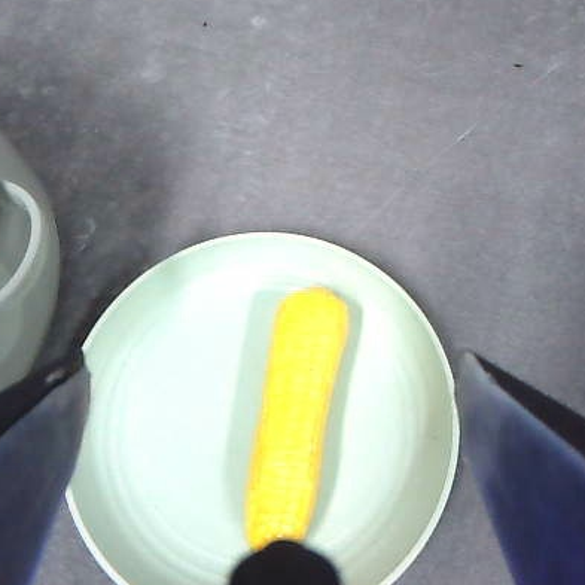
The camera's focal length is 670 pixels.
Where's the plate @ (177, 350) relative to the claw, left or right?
left
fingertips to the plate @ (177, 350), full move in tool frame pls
left 0.053 m, down 0.123 m, forward 0.213 m
